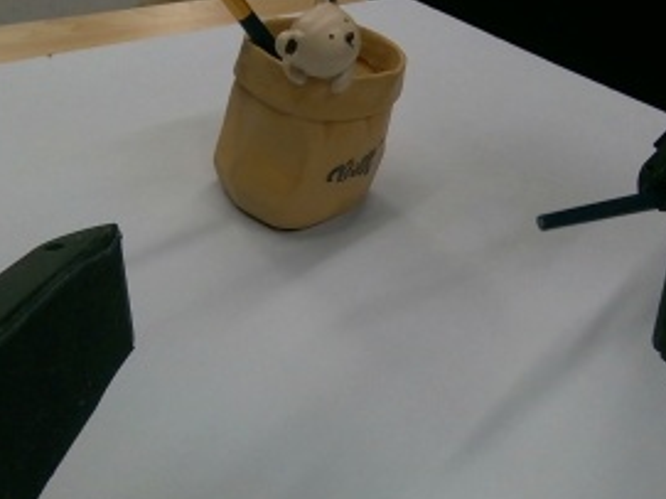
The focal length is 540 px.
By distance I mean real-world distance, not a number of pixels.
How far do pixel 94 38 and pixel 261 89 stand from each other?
10.57 inches

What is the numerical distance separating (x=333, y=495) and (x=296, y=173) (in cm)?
12.8

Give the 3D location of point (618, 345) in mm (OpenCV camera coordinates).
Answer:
(130, 44, 242)

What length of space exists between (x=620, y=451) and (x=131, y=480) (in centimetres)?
17.2

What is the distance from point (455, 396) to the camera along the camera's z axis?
20.4 cm

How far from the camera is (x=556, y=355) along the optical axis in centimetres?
23.0

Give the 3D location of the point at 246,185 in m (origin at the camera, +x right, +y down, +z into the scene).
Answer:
(-0.039, -0.029, 0.243)

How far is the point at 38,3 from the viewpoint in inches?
55.25

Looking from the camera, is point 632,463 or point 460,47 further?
point 460,47

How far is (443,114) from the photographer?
383 millimetres

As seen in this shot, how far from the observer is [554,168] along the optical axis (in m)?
0.355

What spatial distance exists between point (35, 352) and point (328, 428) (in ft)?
0.431

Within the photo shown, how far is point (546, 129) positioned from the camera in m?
0.398

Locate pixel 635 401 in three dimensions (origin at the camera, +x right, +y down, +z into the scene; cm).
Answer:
(12.4, 6.3, 21.9)

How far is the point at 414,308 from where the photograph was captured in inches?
9.23

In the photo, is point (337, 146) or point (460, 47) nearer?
point (337, 146)

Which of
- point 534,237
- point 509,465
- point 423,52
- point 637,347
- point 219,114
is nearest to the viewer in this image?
point 509,465

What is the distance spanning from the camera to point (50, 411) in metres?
0.071

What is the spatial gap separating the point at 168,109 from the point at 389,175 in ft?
0.450

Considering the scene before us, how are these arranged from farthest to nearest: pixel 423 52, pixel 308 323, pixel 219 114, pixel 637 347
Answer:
pixel 423 52, pixel 219 114, pixel 637 347, pixel 308 323

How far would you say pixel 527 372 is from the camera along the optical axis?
21.9cm

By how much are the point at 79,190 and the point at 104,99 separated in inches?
3.49
